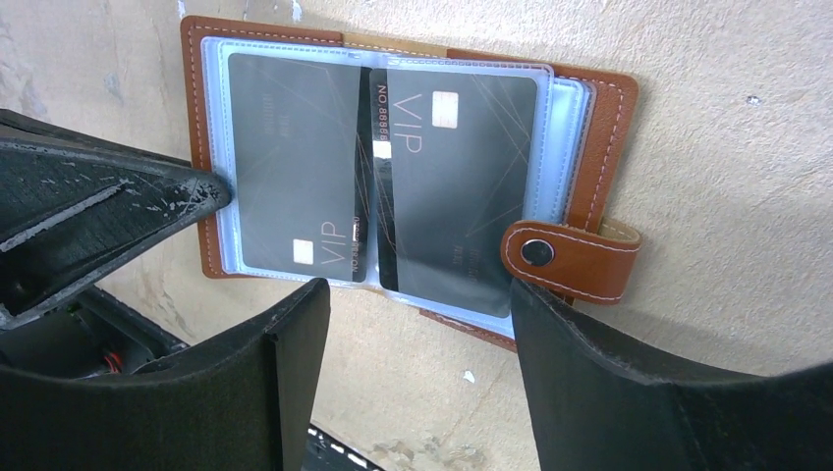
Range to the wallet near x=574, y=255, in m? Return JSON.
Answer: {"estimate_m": 0.125}
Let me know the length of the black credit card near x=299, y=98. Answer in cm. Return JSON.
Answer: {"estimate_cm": 8.4}
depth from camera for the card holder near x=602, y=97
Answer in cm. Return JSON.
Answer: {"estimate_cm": 11.7}
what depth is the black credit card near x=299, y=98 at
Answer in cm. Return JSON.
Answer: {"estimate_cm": 15.1}
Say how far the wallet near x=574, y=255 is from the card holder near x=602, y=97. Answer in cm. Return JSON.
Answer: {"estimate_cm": 4.5}
